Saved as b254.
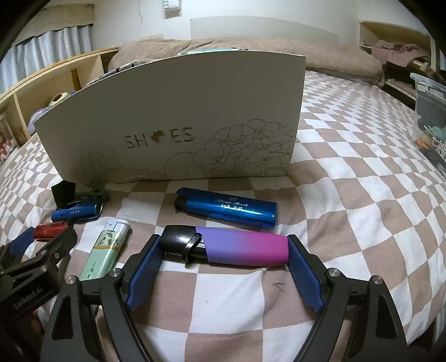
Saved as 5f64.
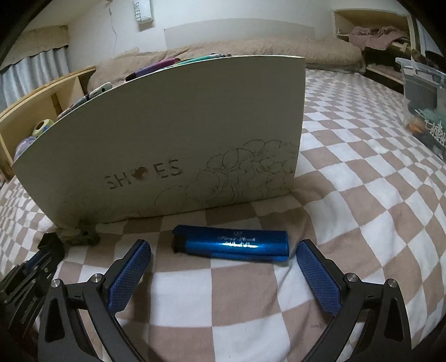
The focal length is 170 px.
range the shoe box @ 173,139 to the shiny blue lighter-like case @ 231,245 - 2.9 inches
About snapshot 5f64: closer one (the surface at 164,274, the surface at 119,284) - the surface at 119,284
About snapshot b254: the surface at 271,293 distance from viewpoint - 3.0 inches
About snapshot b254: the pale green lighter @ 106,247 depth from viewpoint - 3.7 inches
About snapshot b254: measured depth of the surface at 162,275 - 3.5 inches
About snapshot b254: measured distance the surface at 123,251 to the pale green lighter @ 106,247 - 0.5 inches
